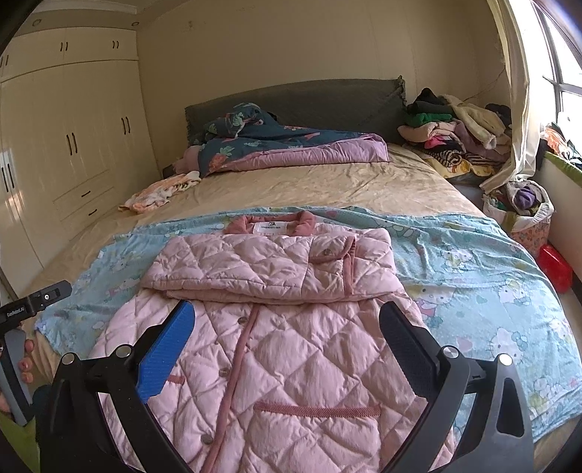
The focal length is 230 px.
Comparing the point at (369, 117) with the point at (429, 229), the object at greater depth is the point at (369, 117).
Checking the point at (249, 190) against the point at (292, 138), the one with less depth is the point at (249, 190).
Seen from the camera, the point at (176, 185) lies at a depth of 1.23m.
